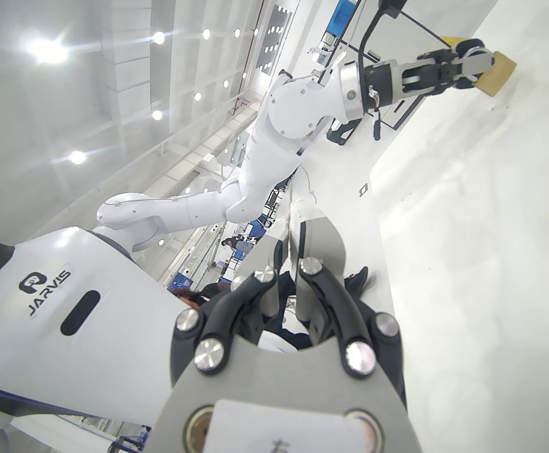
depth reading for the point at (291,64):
500 cm
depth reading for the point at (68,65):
231 cm
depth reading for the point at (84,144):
289 cm
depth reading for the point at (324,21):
438 cm
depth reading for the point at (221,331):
6 cm
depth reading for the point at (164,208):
52 cm
